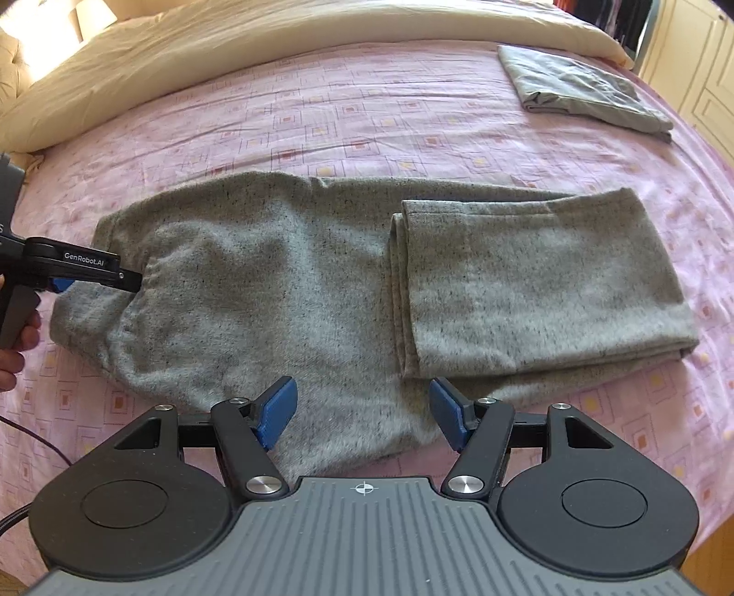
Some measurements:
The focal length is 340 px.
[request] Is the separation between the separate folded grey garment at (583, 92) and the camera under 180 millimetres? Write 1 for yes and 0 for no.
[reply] 0
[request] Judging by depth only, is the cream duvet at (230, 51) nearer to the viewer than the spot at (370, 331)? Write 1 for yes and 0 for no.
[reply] 0
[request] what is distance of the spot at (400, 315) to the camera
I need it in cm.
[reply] 24.0 centimetres
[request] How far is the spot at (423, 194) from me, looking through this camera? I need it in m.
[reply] 0.289 metres
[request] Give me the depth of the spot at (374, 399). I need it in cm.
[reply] 21.6 centimetres
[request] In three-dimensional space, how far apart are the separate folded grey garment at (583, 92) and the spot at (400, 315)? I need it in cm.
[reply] 49.9 centimetres
